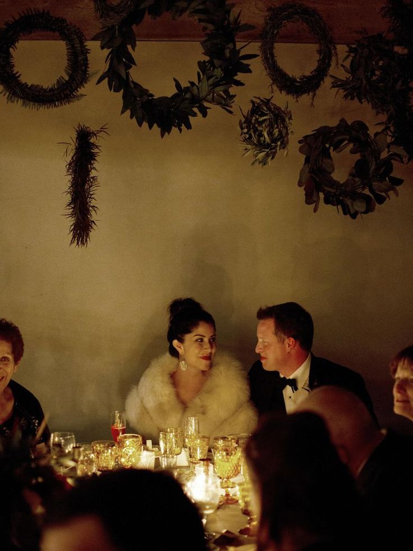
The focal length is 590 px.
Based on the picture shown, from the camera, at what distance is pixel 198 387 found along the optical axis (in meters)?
3.33

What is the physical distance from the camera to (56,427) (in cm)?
390

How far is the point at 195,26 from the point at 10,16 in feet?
3.77

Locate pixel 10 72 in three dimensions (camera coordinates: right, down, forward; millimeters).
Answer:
(-1134, -1171, 3426)

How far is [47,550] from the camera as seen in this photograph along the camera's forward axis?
914 mm

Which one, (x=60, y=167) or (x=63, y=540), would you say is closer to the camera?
(x=63, y=540)

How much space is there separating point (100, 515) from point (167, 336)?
275 cm

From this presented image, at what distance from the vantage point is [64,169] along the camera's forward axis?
385cm

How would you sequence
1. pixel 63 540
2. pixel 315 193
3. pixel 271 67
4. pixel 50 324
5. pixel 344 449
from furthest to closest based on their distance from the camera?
pixel 50 324, pixel 271 67, pixel 315 193, pixel 344 449, pixel 63 540

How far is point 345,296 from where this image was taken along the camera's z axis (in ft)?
12.6

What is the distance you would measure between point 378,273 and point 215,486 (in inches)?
85.7

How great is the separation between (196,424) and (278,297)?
1.42 m

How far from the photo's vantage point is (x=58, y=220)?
3848mm

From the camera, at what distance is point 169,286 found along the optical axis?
3867mm

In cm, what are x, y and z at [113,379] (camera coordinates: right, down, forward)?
(-61, 68, 388)

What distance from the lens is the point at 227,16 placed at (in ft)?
8.50

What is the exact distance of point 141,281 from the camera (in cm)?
386

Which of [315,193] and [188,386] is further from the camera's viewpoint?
[188,386]

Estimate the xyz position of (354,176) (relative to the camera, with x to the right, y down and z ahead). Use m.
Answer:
(0.70, -0.47, 2.80)

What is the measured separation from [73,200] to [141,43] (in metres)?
1.16

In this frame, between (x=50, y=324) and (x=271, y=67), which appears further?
(x=50, y=324)

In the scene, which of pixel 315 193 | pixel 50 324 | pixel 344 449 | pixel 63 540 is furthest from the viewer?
pixel 50 324

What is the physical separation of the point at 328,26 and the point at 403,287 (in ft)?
5.58
